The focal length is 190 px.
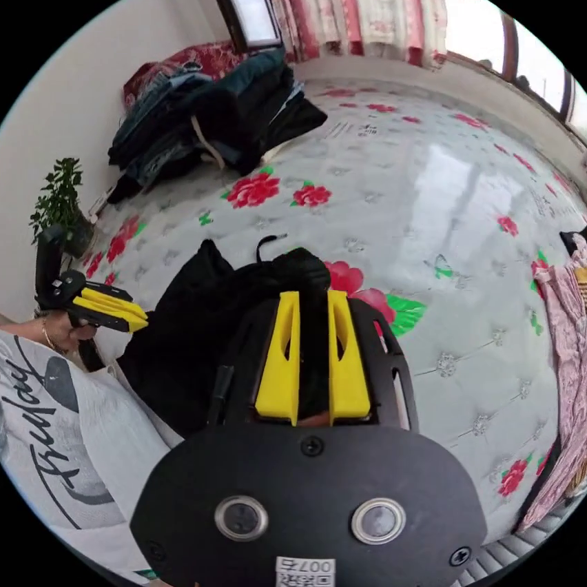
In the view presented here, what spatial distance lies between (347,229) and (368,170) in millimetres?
196

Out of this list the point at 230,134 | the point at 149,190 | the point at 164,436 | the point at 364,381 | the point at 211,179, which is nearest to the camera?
the point at 364,381

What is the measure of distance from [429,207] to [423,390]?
1.078 feet

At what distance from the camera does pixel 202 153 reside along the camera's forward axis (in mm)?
493

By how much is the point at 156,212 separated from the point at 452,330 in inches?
30.76

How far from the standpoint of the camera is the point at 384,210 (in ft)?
1.025

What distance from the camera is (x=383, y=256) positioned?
0.907 feet

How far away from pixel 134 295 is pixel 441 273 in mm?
621

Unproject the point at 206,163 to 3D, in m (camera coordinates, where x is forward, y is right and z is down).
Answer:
(0.541, -0.304, -0.443)

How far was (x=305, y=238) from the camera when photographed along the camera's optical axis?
32.1cm

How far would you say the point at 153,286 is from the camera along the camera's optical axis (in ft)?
1.193

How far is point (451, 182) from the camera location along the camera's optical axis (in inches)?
12.35

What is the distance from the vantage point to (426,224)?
28.3 cm

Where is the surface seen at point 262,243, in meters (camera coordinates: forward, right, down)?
(0.336, -0.055, -0.089)

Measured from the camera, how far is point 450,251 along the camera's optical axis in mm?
254

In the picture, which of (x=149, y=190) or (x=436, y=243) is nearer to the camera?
(x=436, y=243)

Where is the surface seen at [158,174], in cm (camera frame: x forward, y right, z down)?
(52.5, -49.5, -42.7)

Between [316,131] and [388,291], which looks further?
[316,131]

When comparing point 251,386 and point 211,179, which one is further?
point 211,179

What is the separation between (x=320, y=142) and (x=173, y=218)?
0.467m

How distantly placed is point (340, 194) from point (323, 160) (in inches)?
5.85

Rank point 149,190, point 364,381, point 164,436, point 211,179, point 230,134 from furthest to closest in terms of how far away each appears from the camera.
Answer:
point 149,190 → point 211,179 → point 230,134 → point 164,436 → point 364,381

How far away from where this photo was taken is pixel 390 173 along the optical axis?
13.92 inches
